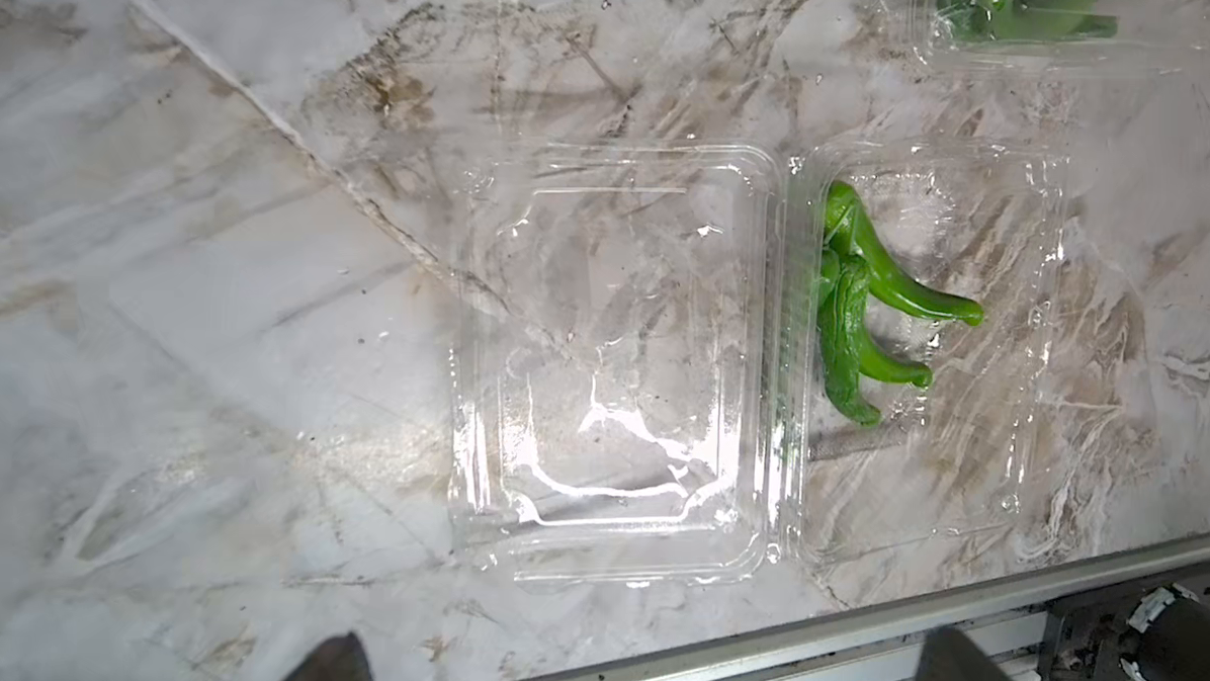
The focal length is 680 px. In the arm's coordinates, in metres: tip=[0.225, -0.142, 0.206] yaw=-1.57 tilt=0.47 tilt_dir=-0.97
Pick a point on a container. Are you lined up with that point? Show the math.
Container: at (615, 360)
Where the gripper would land: (460, 310)
Error right in the picture ≈ 0.065 m
Error up in the picture ≈ -0.028 m
Picture right, in the arm's axes = (cos(yaw), sin(yaw)) = (cos(-1.57), sin(-1.57)) = (0.001, -1.000)
Picture up, in the arm's axes = (-sin(yaw), cos(yaw)) = (1.000, 0.001)
Move = error right · picture right + error up · picture up = 0.065 · (0.001, -1.000) + (-0.028) · (1.000, 0.001) = (-0.028, -0.065) m
New position = tip + move = (0.225, -0.142) + (-0.028, -0.065) = (0.197, -0.207) m
Length of the move = √((-0.028)² + (-0.065)²) = 0.071 m
Lined up (within 0.02 m)? 0.071 ≥ 0.02, so no
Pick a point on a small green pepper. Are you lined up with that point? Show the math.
Small green pepper: at (852, 238)
Where the gripper would land: (460, 310)
Error right in the picture ≈ 0.172 m
Error up in the picture ≈ 0.020 m
Picture right, in the arm's axes = (cos(yaw), sin(yaw)) = (cos(-1.57), sin(-1.57)) = (0.001, -1.000)
Picture up, in the arm's axes = (-sin(yaw), cos(yaw)) = (1.000, 0.001)
Move = error right · picture right + error up · picture up = 0.172 · (0.001, -1.000) + 0.020 · (1.000, 0.001) = (0.020, -0.172) m
New position = tip + move = (0.225, -0.142) + (0.020, -0.172) = (0.245, -0.314) m
Length of the move = √(0.020² + (-0.172)²) = 0.173 m
Lined up (within 0.02 m)? 0.173 ≥ 0.02, so no
